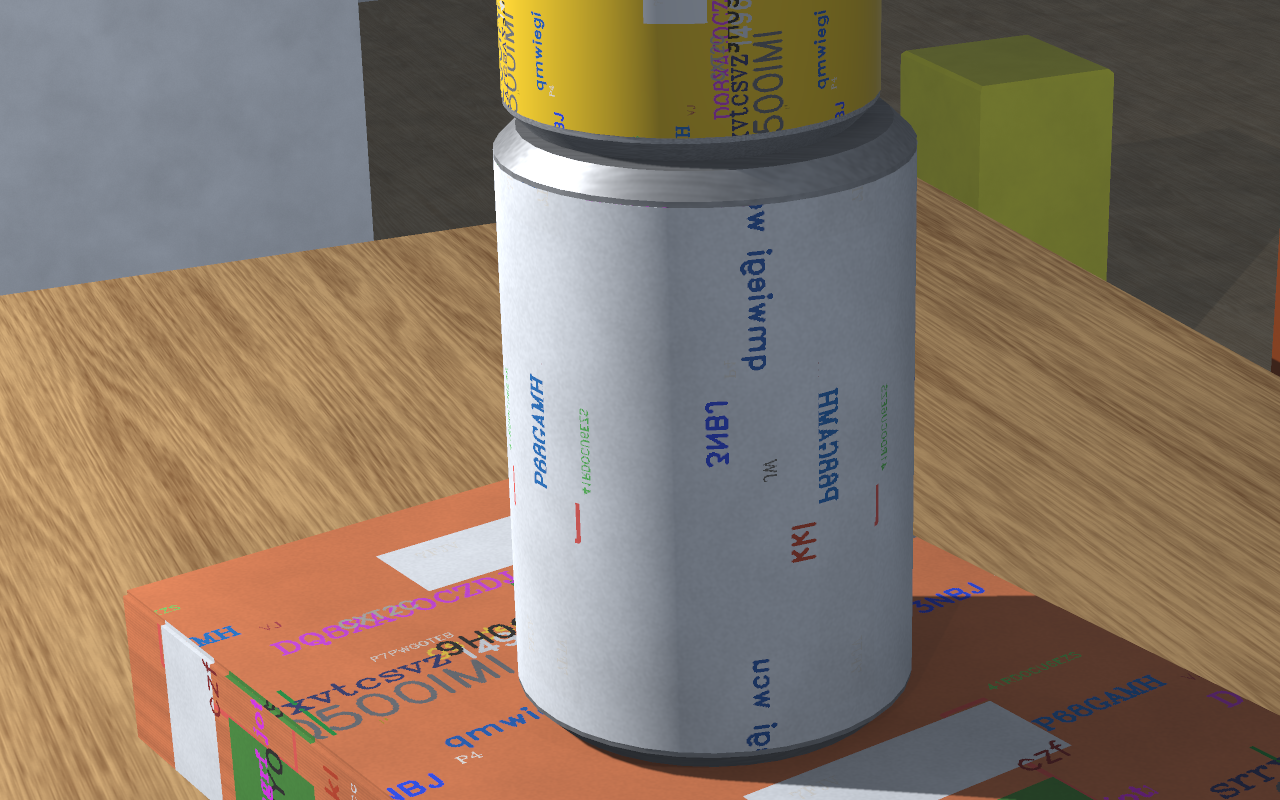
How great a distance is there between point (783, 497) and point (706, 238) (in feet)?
0.160

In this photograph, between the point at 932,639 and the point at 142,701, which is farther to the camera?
the point at 142,701

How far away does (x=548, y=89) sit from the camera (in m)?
0.447

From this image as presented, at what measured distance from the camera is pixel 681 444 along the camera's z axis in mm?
453

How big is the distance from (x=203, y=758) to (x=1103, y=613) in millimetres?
205

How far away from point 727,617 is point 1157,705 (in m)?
0.088

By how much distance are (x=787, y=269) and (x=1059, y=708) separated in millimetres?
108

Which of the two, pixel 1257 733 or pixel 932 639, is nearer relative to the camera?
pixel 1257 733

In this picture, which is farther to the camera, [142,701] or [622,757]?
[142,701]

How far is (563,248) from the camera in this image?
449 millimetres

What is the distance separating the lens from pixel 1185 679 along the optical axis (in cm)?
50.6

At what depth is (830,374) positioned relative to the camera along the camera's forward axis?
0.454m

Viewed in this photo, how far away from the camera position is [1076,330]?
78.2cm

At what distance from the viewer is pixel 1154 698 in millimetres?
499

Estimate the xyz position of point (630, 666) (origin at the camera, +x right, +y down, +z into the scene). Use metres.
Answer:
(-0.002, 0.047, 0.471)

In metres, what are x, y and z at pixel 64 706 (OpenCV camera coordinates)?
(-0.124, 0.066, 0.581)

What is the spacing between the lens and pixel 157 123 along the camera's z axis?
2.019 metres

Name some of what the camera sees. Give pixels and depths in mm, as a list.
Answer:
- can [711,439]: 452 mm
